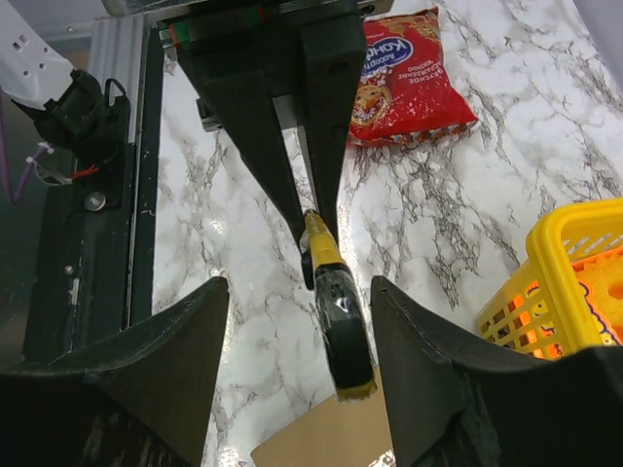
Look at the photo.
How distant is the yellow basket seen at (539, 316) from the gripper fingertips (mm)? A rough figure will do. 232 mm
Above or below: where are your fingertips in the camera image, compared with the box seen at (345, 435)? Above
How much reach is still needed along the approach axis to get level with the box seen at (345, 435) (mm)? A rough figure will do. 10 mm
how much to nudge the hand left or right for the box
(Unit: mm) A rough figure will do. Right 37 mm
